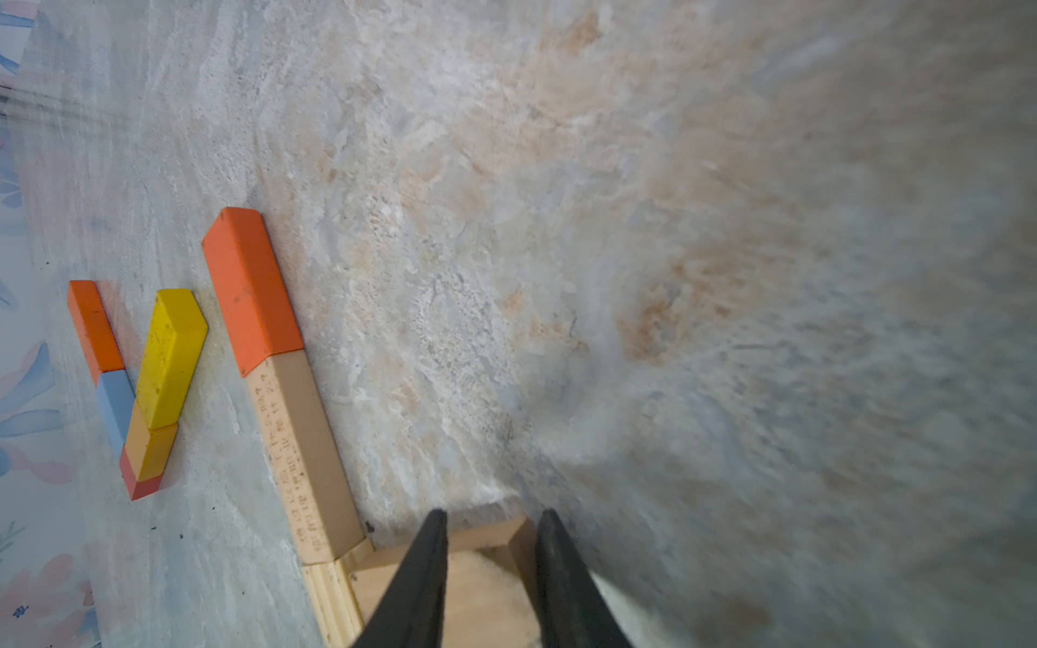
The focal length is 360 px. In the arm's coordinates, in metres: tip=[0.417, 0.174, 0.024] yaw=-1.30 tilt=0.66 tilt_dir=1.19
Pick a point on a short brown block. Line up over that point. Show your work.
Short brown block: at (486, 538)
Spot straight below the gripper: (499, 528)
Gap right in the picture ≈ -0.005 m
Gap up in the picture ≈ -0.006 m
Picture right, in the arm's axes = (cos(yaw), sin(yaw)) = (cos(-1.30), sin(-1.30)) = (0.267, -0.964)
Picture up, in the arm's axes = (-sin(yaw), cos(yaw)) = (0.964, 0.267)
Move = gap right × picture right + gap up × picture up = -0.005 × (0.267, -0.964) + (-0.006) × (0.964, 0.267) = (-0.007, 0.003) m
New position = tip + move = (0.417, 0.174) + (-0.007, 0.003) = (0.410, 0.177) m
Length of the move = √((-0.007)² + 0.003²) = 0.008 m
Lined up before moving (within 0.02 m)? 0.008 < 0.02, so yes
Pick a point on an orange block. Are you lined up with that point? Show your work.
Orange block: at (249, 286)
Spot straight below the gripper: (499, 528)
Gap right in the picture ≈ -0.110 m
Gap up in the picture ≈ 0.060 m
Picture right, in the arm's axes = (cos(yaw), sin(yaw)) = (cos(-1.30), sin(-1.30)) = (0.267, -0.964)
Picture up, in the arm's axes = (-sin(yaw), cos(yaw)) = (0.964, 0.267)
Move = gap right × picture right + gap up × picture up = -0.110 × (0.267, -0.964) + 0.060 × (0.964, 0.267) = (0.028, 0.122) m
New position = tip + move = (0.417, 0.174) + (0.028, 0.122) = (0.445, 0.296) m
Length of the move = √(0.028² + 0.122²) = 0.125 m
Lined up (within 0.02 m)? 0.125 ≥ 0.02, so no
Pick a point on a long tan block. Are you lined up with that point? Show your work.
Long tan block: at (303, 449)
Spot straight below the gripper: (499, 528)
Gap right in the picture ≈ -0.084 m
Gap up in the picture ≈ 0.003 m
Picture right, in the arm's axes = (cos(yaw), sin(yaw)) = (cos(-1.30), sin(-1.30)) = (0.267, -0.964)
Picture up, in the arm's axes = (-sin(yaw), cos(yaw)) = (0.964, 0.267)
Move = gap right × picture right + gap up × picture up = -0.084 × (0.267, -0.964) + 0.003 × (0.964, 0.267) = (-0.020, 0.082) m
New position = tip + move = (0.417, 0.174) + (-0.020, 0.082) = (0.397, 0.256) m
Length of the move = √((-0.020)² + 0.082²) = 0.084 m
Lined up (within 0.02 m)? 0.084 ≥ 0.02, so no
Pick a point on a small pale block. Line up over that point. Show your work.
Small pale block: at (328, 594)
Spot straight below the gripper: (499, 528)
Gap right in the picture ≈ -0.072 m
Gap up in the picture ≈ -0.047 m
Picture right, in the arm's axes = (cos(yaw), sin(yaw)) = (cos(-1.30), sin(-1.30)) = (0.267, -0.964)
Picture up, in the arm's axes = (-sin(yaw), cos(yaw)) = (0.964, 0.267)
Move = gap right × picture right + gap up × picture up = -0.072 × (0.267, -0.964) + (-0.047) × (0.964, 0.267) = (-0.065, 0.057) m
New position = tip + move = (0.417, 0.174) + (-0.065, 0.057) = (0.352, 0.231) m
Length of the move = √((-0.065)² + 0.057²) = 0.086 m
Lined up before moving (within 0.02 m)? 0.086 ≥ 0.02, so no
